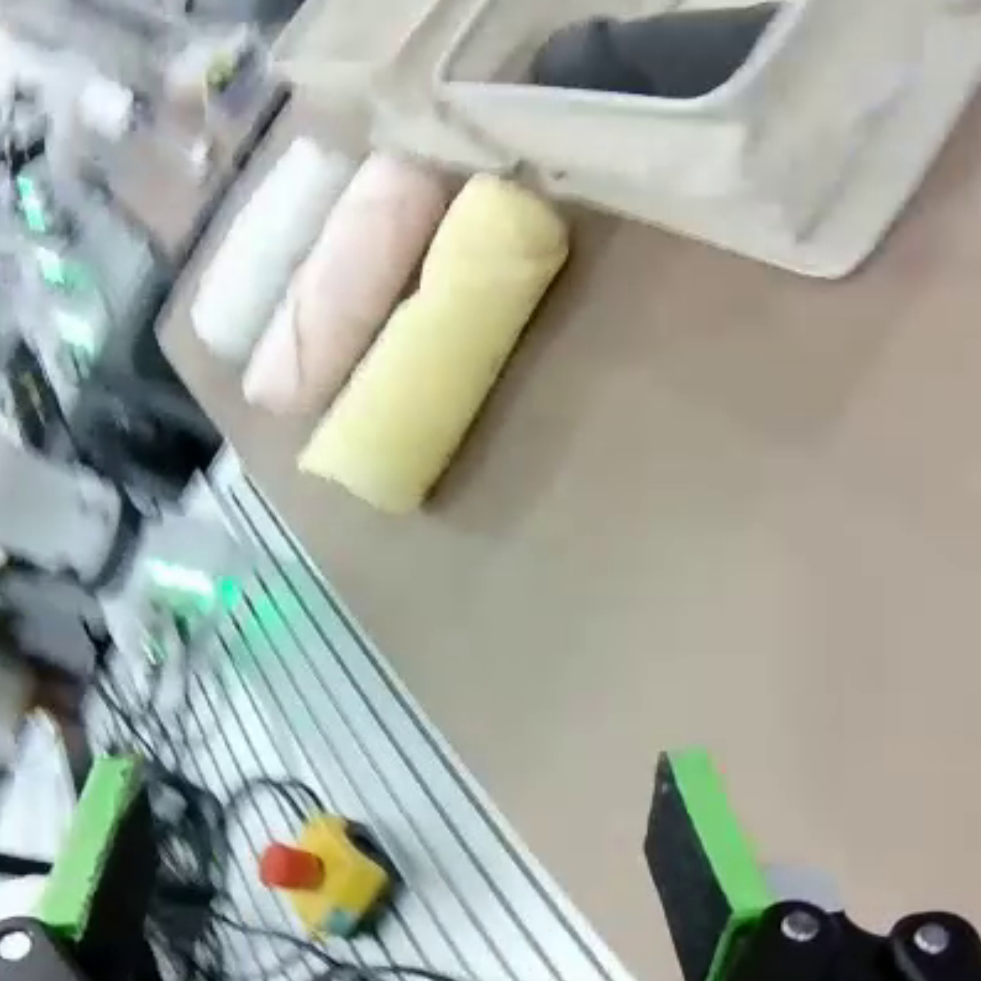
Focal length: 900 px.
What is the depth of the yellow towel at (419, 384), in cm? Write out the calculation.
True size ≈ 21.2 cm
Endpoints: (354, 493), (533, 197)
Apparent size = sqrt((533 - 354)^2 + (493 - 197)^2) = 346 px
Distance = focal length * true size / apparent size = 900 * 21.2 / 346 = 55.1 cm
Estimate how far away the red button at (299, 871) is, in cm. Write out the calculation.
True size ≈ 4.9 cm
Endpoints: (263, 862), (323, 877)
Apparent size = sqrt((323 - 263)^2 + (877 - 862)^2) = 62 px
Distance = focal length * true size / apparent size = 900 * 4.9 / 62 = 71.1 cm
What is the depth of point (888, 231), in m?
0.380
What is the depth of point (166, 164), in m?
2.159
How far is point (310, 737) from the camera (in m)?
0.848
